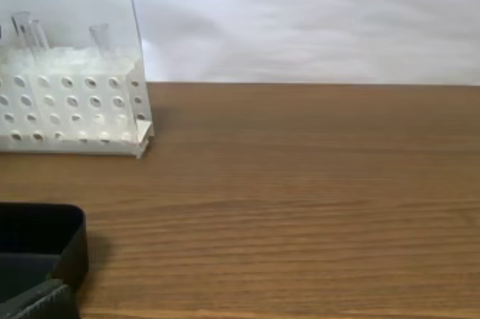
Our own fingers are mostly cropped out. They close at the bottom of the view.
[request] The white perforated rack at 62,103 — left of the gripper or not?
[A] No
[B] Yes
[reply] B
[request] how far is the white perforated rack at 62,103 in front of gripper along the direction its pointing
[A] 7.7 in
[B] 12.5 in
[reply] B
